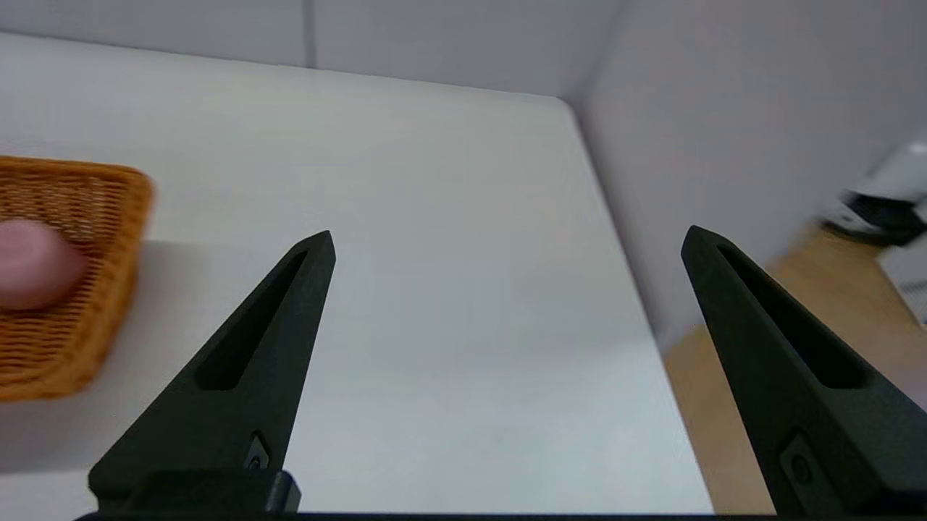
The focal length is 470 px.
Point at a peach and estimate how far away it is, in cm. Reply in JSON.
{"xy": [32, 263], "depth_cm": 33.6}
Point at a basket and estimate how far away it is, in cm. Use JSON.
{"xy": [108, 280], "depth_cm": 31.2}
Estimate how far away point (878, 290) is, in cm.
165.6
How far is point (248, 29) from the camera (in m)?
0.579
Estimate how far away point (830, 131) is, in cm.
32.7
